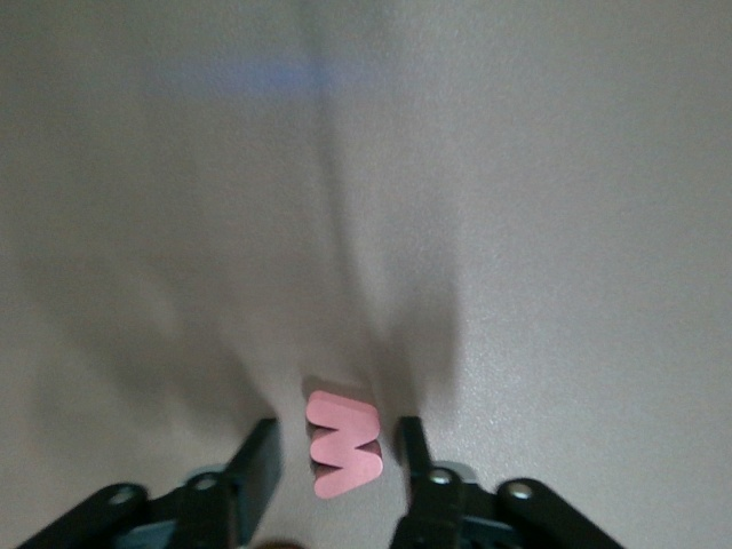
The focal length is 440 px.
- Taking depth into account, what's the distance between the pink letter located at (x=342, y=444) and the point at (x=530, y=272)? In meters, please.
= 0.087
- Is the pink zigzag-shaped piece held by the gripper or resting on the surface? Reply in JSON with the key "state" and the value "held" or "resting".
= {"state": "resting"}
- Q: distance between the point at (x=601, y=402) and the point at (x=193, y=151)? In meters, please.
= 0.164
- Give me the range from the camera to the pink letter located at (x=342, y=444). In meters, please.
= 0.151
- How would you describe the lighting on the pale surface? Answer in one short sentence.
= The lighting is uneven, with soft dark shadows and a faint blue patch near the top.
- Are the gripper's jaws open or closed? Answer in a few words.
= The jaws are open.
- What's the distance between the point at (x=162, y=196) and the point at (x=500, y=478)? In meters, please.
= 0.153
